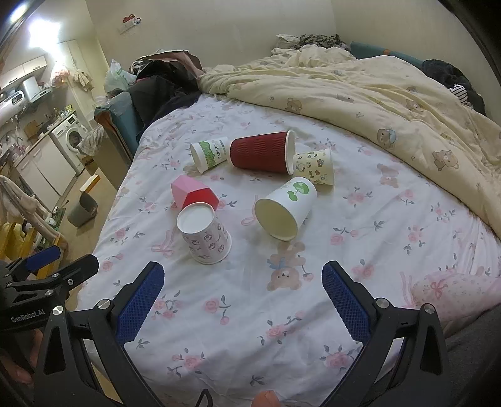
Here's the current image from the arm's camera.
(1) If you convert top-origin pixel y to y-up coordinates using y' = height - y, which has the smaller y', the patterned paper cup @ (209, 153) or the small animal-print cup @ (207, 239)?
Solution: the small animal-print cup
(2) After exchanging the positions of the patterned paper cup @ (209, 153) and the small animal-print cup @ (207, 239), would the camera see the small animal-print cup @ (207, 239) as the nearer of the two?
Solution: no
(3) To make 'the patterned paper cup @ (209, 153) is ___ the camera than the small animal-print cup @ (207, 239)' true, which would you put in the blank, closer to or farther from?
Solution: farther from
